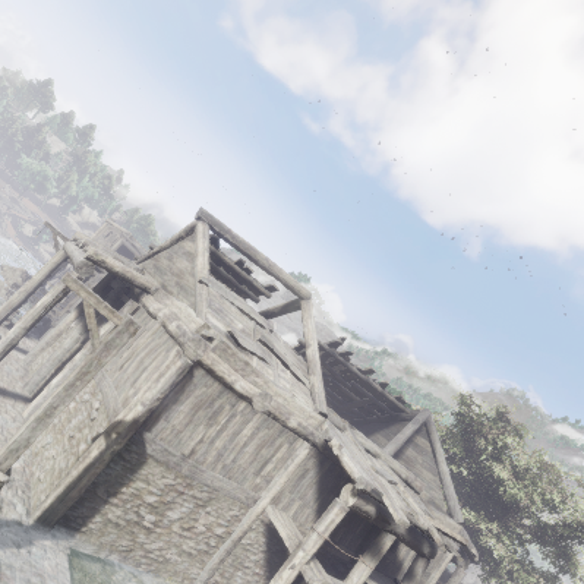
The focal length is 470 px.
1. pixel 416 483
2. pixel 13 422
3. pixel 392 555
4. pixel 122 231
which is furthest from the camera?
pixel 122 231

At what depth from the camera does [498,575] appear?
24370 millimetres

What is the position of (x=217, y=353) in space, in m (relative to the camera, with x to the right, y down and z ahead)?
(-1.88, 1.55, 11.31)

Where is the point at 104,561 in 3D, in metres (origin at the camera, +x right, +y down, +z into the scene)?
(-4.84, 6.96, 10.96)

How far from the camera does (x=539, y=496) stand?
944 inches

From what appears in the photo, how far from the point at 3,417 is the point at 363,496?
33.9 feet

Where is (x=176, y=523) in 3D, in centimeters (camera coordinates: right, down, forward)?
(-307, 614, 1155)

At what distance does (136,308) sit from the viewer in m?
14.5

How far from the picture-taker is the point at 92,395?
12.2 meters

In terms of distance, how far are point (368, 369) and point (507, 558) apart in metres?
11.6

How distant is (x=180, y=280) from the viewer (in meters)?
14.0

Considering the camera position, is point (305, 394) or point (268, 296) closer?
point (305, 394)

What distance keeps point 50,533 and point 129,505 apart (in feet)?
6.14

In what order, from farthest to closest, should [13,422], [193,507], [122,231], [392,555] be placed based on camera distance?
[122,231] > [392,555] > [13,422] > [193,507]

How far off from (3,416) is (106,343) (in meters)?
7.43

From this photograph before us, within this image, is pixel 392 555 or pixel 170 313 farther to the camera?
pixel 392 555

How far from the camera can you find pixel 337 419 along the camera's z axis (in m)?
16.7

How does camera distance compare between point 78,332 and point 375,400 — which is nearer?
point 78,332

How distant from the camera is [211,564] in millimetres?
12376

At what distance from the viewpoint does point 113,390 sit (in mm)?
11515

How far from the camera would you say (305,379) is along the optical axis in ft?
46.9

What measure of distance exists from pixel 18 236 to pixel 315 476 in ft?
237

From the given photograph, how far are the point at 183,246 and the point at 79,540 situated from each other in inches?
361
